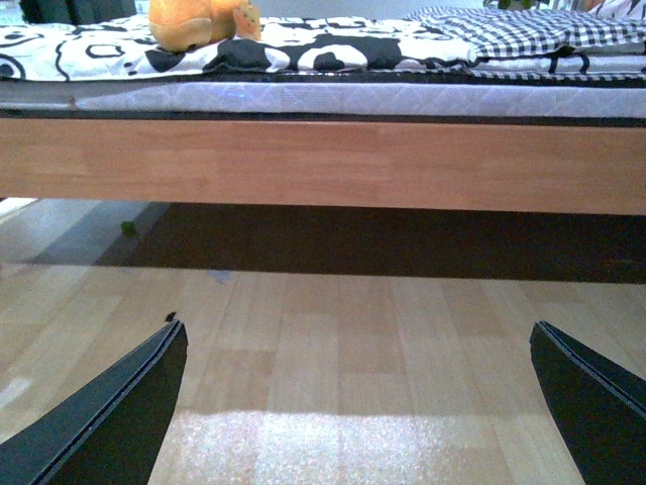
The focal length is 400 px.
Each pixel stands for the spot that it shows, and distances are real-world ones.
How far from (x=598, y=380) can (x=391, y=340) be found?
81.0 centimetres

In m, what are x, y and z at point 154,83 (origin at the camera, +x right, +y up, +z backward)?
(-0.318, 0.310, -0.756)

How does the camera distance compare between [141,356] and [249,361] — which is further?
[249,361]

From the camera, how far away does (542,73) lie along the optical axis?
2.462ft

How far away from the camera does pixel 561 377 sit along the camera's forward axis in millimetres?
89

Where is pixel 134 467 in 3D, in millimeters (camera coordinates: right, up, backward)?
(-37, -43, -78)

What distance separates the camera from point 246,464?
615 millimetres

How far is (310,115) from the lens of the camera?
769 mm

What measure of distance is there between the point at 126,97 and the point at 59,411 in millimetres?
823

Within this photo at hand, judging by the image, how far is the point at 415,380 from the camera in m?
0.773

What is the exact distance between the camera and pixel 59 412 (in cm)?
7.0

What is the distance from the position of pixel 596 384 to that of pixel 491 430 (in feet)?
2.253

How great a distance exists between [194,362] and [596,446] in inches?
31.93

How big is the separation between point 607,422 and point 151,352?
94 mm

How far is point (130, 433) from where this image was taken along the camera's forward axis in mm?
76

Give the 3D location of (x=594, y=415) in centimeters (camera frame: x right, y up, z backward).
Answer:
(5.5, -3.4, -8.1)

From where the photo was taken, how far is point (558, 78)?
0.751m

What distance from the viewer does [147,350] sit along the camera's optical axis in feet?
0.288

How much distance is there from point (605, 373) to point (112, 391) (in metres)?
0.097

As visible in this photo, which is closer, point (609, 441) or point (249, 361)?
point (609, 441)
